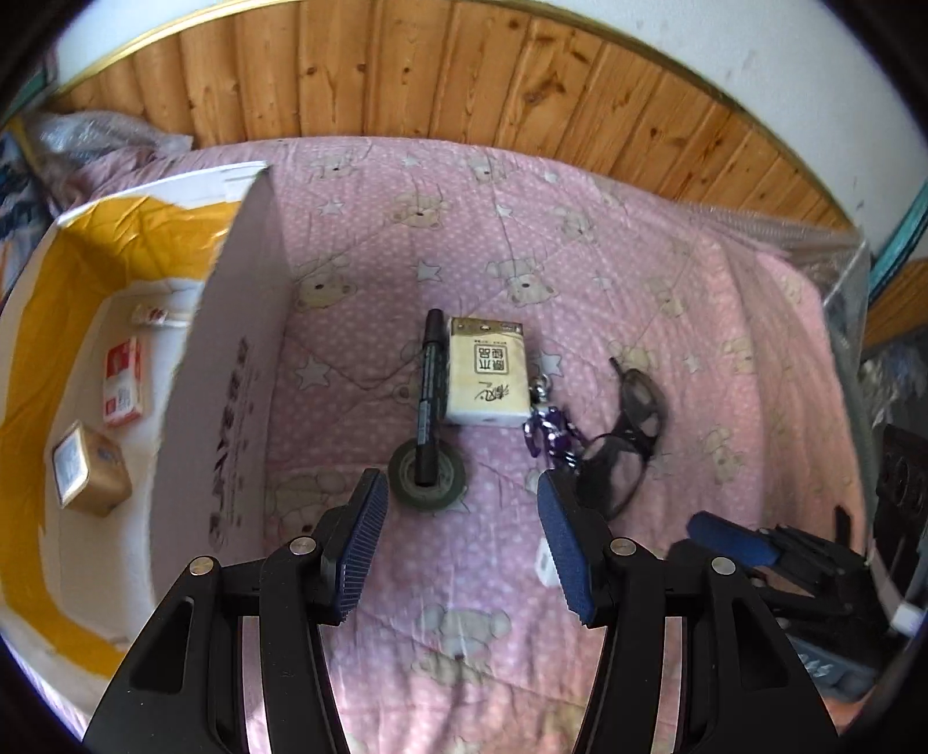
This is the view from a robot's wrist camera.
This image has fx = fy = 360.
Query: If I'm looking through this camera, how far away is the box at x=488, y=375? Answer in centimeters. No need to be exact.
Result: 24
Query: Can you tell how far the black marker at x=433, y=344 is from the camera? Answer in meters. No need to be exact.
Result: 0.25
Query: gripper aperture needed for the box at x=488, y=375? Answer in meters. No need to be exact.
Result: 0.05
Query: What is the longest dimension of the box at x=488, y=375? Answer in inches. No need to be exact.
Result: 3
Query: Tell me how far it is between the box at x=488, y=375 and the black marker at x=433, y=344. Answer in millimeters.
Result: 46
